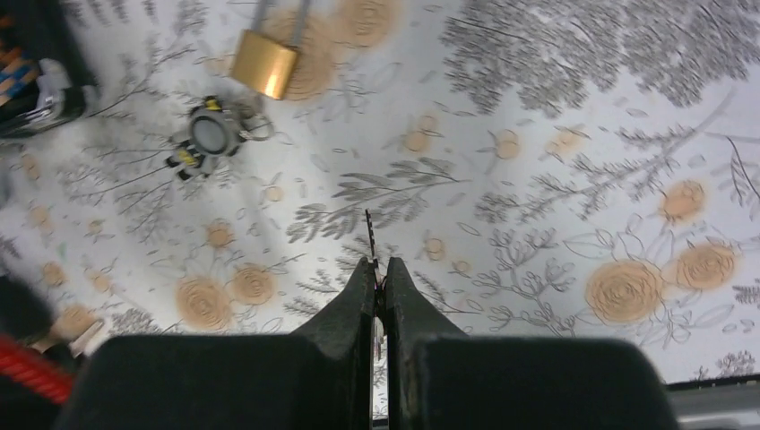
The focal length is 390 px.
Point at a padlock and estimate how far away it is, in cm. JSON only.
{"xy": [264, 57], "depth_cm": 19.6}
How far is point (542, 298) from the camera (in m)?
0.223
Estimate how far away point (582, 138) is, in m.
0.196
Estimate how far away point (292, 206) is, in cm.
23.1
